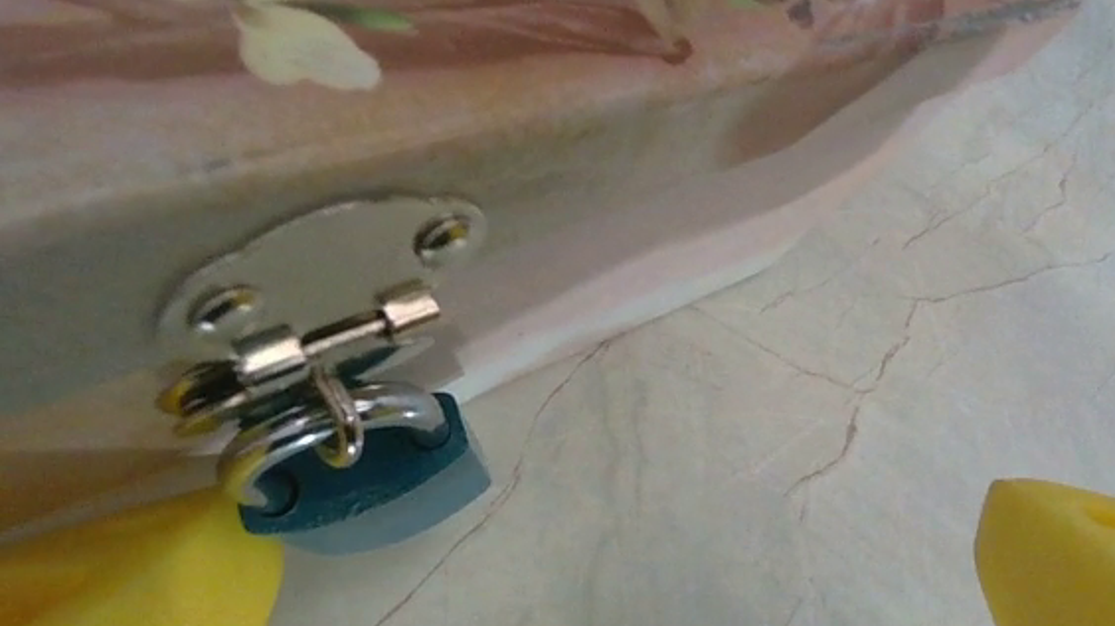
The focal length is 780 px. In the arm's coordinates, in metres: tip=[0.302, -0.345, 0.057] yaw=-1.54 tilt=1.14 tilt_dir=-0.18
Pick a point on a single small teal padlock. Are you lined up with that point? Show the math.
Single small teal padlock: at (366, 476)
Where the gripper would land if lowered straight down: (528, 590)
Gap right in the image ~ -0.031 m
Gap up in the image ~ 0.002 m
Image right, in the arm's axes = (cos(yaw), sin(yaw)) = (cos(-1.54), sin(-1.54)) = (0.031, -1.000)
Image up, in the arm's axes = (-sin(yaw), cos(yaw)) = (1.000, 0.031)
Move = gap right * image right + gap up * image up = -0.031 * (0.031, -1.000) + 0.002 * (1.000, 0.031) = (0.001, 0.031) m
New position = tip + move = (0.302, -0.345) + (0.001, 0.031) = (0.303, -0.314) m
Distance to move = sqrt(0.001**2 + 0.031**2) = 0.031 m
Lined up (within 0.02 m)? 0.031 >= 0.02, so no
